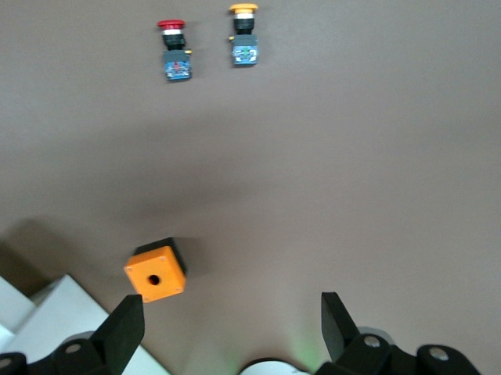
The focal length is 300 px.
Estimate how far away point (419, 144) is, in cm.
51.7
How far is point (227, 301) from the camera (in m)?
0.605
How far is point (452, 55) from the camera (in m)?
0.469
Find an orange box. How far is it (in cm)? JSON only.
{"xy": [155, 269], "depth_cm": 49.5}
